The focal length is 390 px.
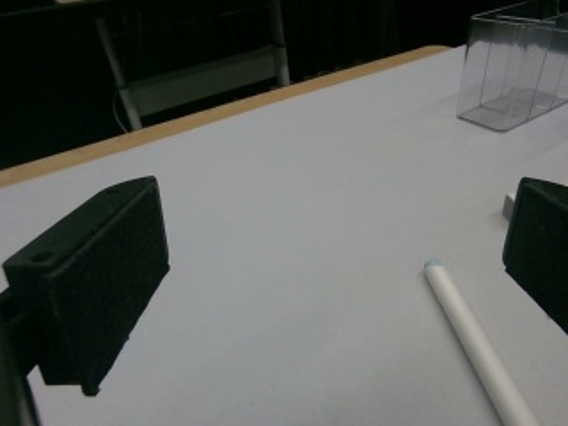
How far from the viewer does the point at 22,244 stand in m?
0.323

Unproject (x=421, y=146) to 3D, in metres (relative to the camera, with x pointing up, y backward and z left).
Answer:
(0.066, -0.374, -0.137)

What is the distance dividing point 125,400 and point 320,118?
35.5cm

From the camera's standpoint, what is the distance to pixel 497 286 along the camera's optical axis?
0.730 ft

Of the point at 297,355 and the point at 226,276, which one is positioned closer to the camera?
the point at 297,355

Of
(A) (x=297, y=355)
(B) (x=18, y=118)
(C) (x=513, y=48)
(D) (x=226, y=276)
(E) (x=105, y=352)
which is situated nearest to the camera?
(E) (x=105, y=352)

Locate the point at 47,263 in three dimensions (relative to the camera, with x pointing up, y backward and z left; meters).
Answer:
(-0.008, -0.063, 0.037)

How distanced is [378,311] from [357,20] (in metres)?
2.738

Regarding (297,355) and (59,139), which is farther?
(59,139)

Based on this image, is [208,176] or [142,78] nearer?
[208,176]

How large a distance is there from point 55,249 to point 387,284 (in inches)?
7.95

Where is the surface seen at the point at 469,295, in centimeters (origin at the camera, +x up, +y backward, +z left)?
(-4.9, -22.0, -11.0)

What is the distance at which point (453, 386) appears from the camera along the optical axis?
17.9cm

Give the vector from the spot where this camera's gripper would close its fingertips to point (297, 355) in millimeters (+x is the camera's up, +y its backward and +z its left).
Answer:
(-74, -94, 10)

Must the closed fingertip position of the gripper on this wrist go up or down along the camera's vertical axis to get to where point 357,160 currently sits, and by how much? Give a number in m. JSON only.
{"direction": "up", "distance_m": 0.052}

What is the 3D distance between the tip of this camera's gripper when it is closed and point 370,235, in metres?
0.172

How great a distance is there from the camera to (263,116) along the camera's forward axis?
480mm

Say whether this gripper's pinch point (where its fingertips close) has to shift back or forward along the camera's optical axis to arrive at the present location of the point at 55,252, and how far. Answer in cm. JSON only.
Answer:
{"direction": "back", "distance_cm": 4.5}

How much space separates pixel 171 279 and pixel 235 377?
0.092 meters

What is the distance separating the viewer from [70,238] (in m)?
0.070

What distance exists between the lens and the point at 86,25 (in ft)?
5.362

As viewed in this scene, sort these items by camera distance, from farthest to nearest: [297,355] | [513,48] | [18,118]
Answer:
[18,118] → [513,48] → [297,355]

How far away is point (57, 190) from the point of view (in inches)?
15.29

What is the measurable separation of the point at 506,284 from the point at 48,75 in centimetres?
195.6

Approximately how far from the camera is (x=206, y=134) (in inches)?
17.97

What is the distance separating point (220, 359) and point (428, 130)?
1.034ft

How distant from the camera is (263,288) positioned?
0.812 feet
